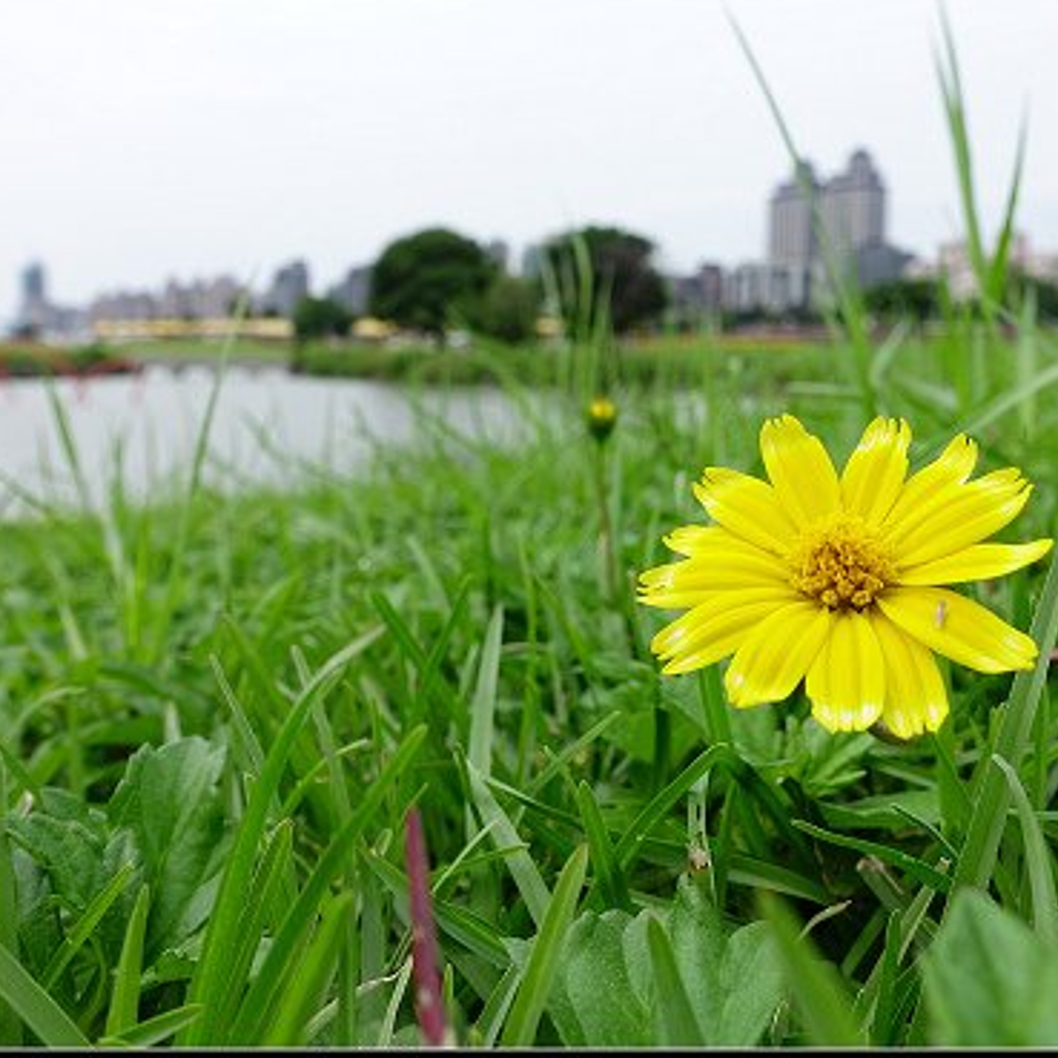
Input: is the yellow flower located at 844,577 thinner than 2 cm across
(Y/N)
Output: N.
